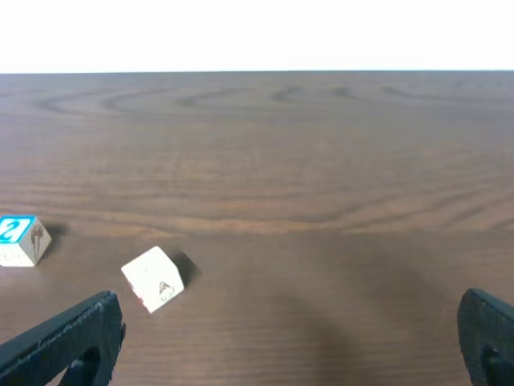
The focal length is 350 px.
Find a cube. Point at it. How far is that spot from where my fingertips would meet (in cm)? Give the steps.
Where the fingertips would meet: at (284, 319), depth ~ 9.5 cm
Cube: at (151, 271), depth ~ 24.7 cm
Forward = object depth - fingertip depth = 24.7 - 9.5 = 15.2 cm
Right of the fingertips ~ -9.5 cm
Down from the fingertips ~ 2.2 cm
Straight-line distance = sqrt(forward**2 + right**2 + down**2) = sqrt(15.2**2 + (-9.5)**2 + 2.2**2) = 18.1 cm
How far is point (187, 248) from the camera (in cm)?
30.0
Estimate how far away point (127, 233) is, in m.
0.31
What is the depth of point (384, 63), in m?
0.58
